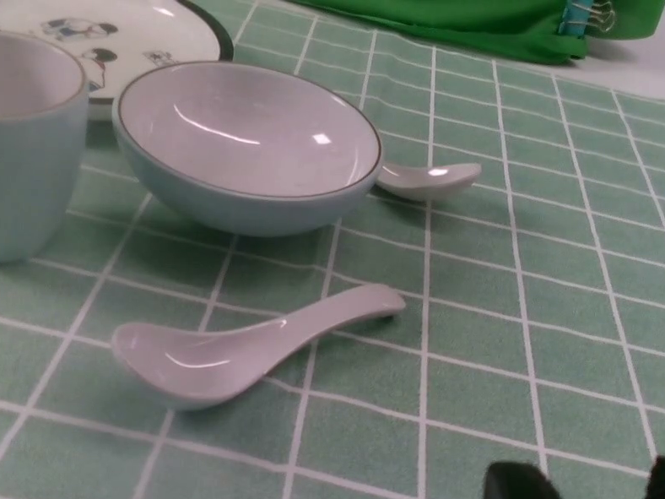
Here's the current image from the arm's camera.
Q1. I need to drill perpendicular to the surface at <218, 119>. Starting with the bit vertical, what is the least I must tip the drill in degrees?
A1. 45

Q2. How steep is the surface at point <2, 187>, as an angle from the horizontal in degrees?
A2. 77

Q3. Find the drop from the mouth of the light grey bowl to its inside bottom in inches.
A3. 1.4

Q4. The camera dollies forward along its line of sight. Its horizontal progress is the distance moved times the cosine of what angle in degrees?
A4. 35

